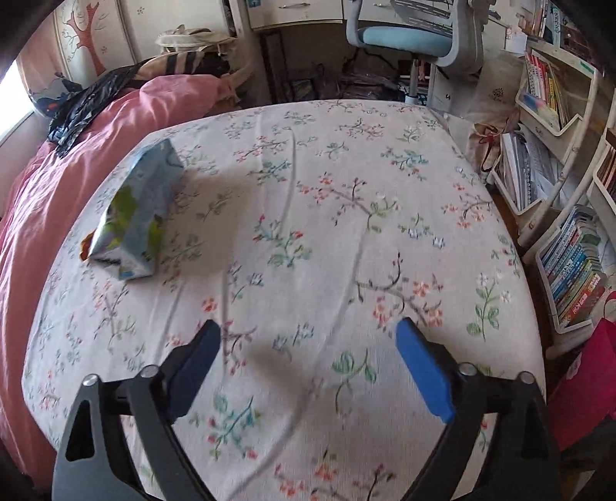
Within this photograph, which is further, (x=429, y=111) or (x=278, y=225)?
(x=429, y=111)

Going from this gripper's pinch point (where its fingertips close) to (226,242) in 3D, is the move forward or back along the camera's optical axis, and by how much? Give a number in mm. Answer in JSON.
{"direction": "forward", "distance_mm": 32}

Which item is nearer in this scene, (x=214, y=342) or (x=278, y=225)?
(x=214, y=342)

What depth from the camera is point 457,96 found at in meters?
0.625

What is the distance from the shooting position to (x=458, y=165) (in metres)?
0.185

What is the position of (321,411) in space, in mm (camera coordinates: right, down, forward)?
(7, 72, 96)

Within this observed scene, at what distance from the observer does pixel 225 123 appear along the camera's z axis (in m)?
0.284

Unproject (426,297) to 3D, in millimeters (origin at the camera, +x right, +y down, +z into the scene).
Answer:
(67, 22, 122)

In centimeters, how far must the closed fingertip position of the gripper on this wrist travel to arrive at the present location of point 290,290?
2.3

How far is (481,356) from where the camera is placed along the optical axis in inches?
3.76

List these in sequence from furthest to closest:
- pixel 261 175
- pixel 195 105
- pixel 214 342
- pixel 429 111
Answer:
pixel 195 105 > pixel 429 111 > pixel 261 175 > pixel 214 342

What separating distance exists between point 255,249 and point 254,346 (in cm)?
6.5

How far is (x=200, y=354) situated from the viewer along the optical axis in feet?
0.273

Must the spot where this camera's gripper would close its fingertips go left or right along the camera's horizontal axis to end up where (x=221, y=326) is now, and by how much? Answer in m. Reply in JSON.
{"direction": "left", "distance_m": 0.051}

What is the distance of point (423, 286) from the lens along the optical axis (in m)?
0.125

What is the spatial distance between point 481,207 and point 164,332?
0.251 m

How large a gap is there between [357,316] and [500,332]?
0.090 metres

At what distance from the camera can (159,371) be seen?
0.062 metres

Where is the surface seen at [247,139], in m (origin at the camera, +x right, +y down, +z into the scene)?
(-0.070, -0.140, 0.246)

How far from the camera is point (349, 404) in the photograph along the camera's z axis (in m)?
0.096

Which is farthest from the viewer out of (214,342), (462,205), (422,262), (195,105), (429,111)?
(195,105)

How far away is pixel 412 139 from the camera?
0.214 meters

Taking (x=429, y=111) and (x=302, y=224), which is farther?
(x=429, y=111)

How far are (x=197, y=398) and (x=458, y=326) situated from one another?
0.487ft

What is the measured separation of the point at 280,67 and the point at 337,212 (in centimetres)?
148.8

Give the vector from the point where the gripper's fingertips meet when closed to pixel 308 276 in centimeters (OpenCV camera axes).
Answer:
(-0.1, -2.6, 1.0)

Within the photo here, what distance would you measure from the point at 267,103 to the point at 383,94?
658mm
